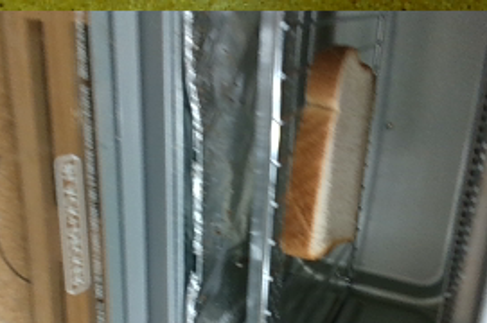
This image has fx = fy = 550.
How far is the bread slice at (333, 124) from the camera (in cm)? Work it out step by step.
Actual size ≈ 9.7 cm
Endpoints: (314, 258), (344, 47)
Size in pixels = √((344 − 314)² + (258 − 47)²) = 213 px
Distance = focal length × actual size ÷ size in pixels = 550 × 9.7 ÷ 213 = 25.0 cm
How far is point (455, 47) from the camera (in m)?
0.410
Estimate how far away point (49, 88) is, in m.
0.248
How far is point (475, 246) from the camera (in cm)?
30.0
